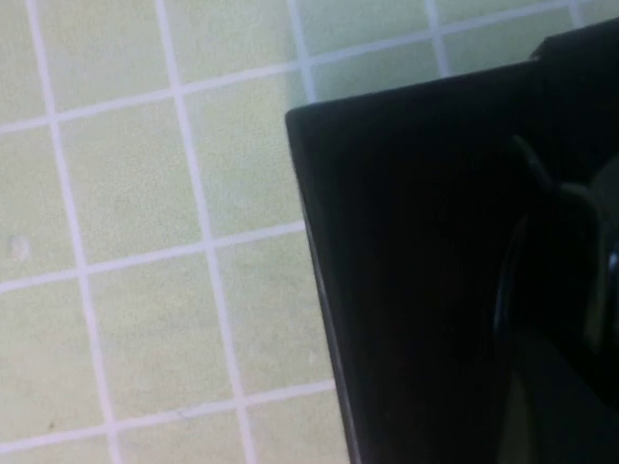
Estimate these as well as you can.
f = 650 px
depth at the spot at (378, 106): 6.4 in
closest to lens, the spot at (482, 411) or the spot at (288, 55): the spot at (482, 411)
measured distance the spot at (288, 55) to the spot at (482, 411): 4.6 in
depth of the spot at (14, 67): 8.0 in
